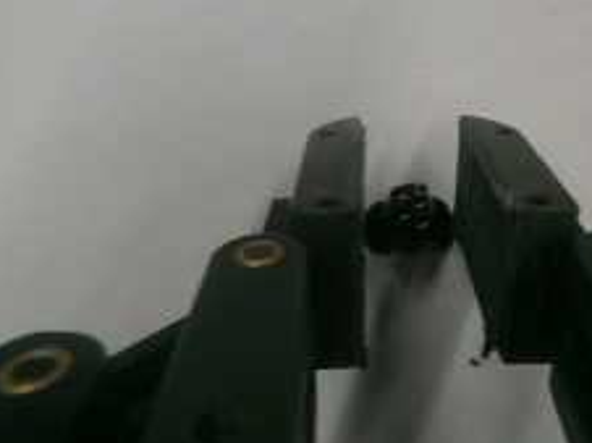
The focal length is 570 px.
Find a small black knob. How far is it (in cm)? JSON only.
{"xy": [409, 218], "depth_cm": 9.9}
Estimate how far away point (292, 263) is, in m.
0.072
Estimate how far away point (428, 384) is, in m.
0.102
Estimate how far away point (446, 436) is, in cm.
9.9
